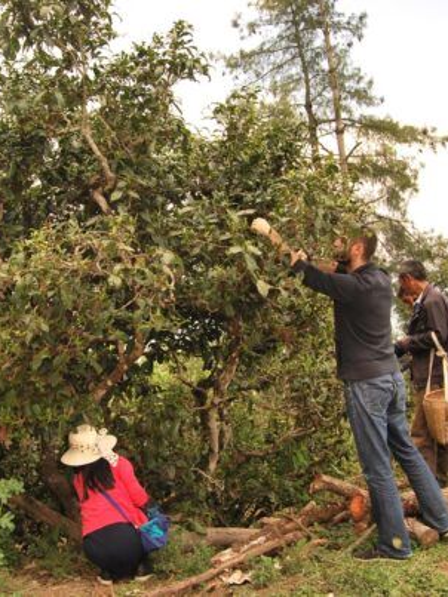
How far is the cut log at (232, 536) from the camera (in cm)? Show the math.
Endpoints: (203, 534), (260, 534)
Actual span ≈ 35.4 cm
Span in pixels = 260 - 203 = 57 px
Focal length ≈ 770 px
Depth = focal length · actual span / span in pixels = 770 · 35.4 / 57 = 478.2 cm
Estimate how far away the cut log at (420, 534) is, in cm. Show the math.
Endpoints: (405, 520), (437, 542)
Actual span ≈ 22.9 cm
Span in pixels = √((437 - 405)² + (542 - 520)²) = 39 px
Depth = focal length · actual span / span in pixels = 770 · 22.9 / 39 = 452.1 cm
